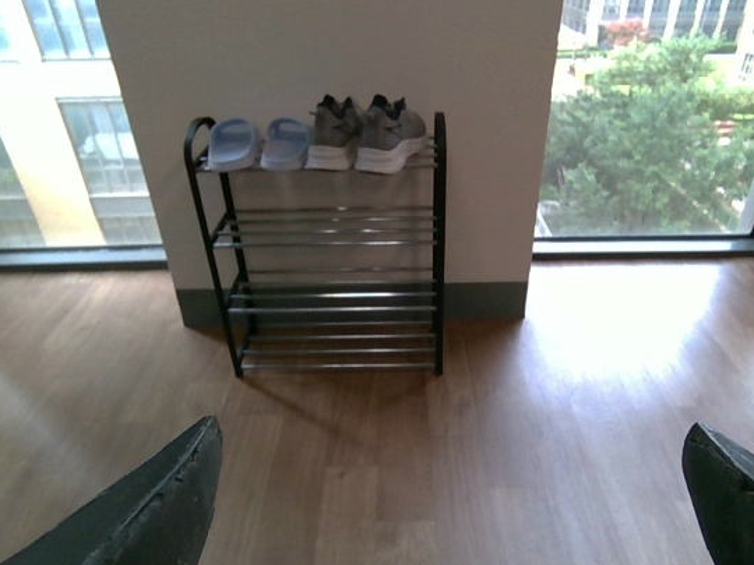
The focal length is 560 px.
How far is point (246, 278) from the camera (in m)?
1.388
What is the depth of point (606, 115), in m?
1.564
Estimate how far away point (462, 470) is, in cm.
104.5
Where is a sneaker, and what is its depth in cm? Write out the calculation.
Location: (394, 134)
Edge pixels: (387, 173), (402, 99)
Size in the image = √((402 - 387)² + (173 - 99)²) = 76 px
Physical size ≈ 14.8 cm
Depth = focal length · physical size / size in the image = 560 · 14.8 / 76 = 109.1 cm
